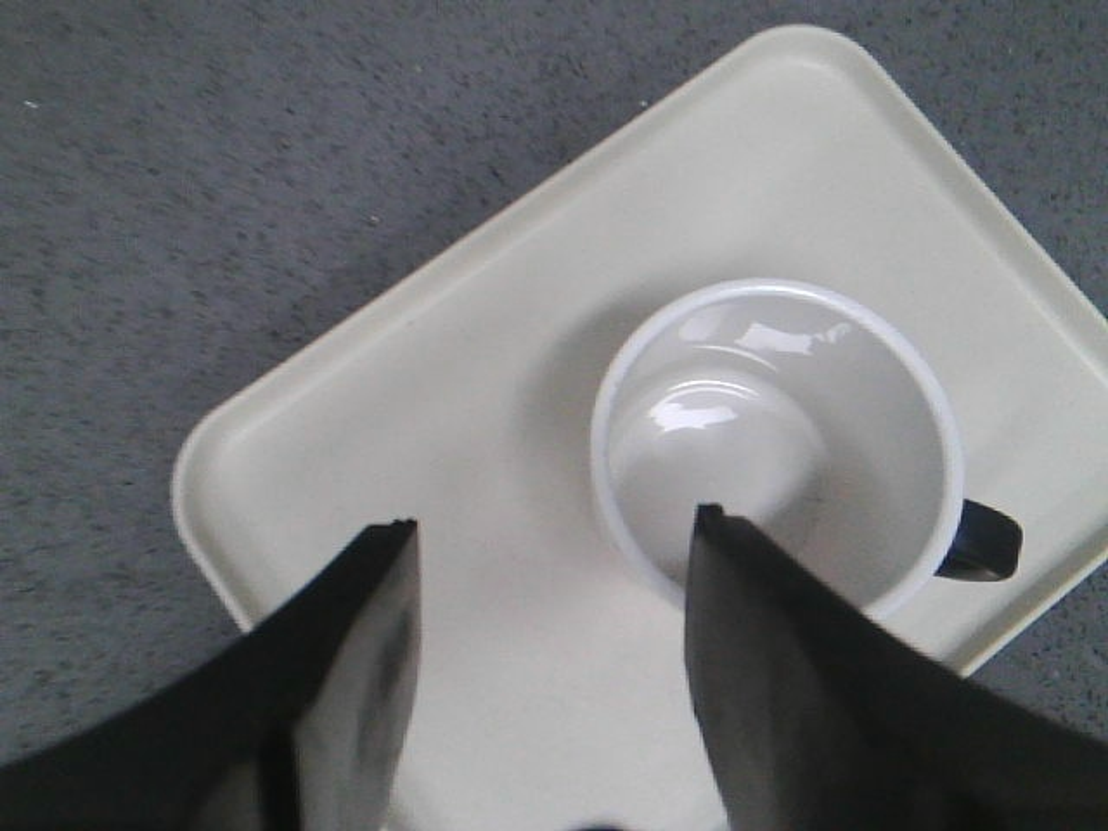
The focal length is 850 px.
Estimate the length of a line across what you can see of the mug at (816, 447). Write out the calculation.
Actual size ≈ 9.6 cm
Edge pixels: (590, 430), (962, 459)
Apparent size = sqrt((962 - 590)^2 + (459 - 430)^2) = 373 px
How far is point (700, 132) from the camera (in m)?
0.33
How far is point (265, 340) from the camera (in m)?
0.31
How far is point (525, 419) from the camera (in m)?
0.31
